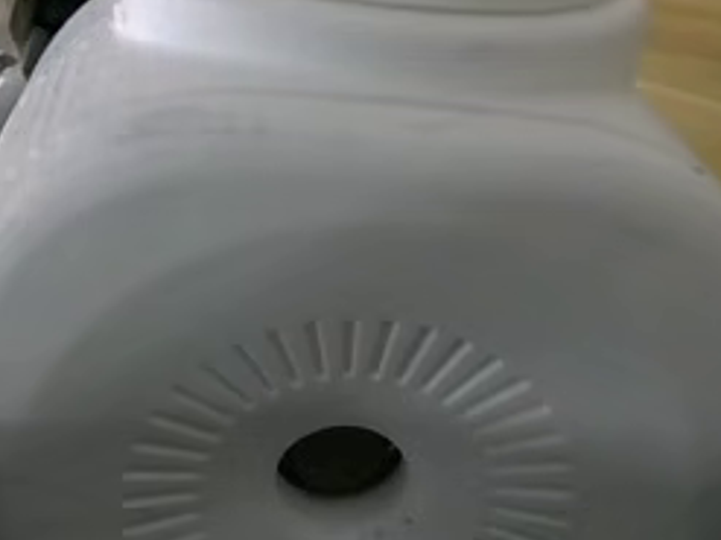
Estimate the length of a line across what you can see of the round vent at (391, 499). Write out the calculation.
Actual span ≈ 3.0 cm
Edges: (124, 499), (576, 499)
Apparent span = 576 − 124 = 452 px
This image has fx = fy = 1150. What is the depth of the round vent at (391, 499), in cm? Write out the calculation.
Depth = focal length × actual span / apparent span = 1150 × 3.0 / 452 = 7.6 cm
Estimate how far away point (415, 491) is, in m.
0.08
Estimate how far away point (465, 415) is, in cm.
7.3
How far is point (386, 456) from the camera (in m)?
0.08
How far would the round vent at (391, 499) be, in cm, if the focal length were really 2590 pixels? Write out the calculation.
Depth = focal length × actual span / apparent span = 2590 × 3.0 / 452 = 17.2 cm
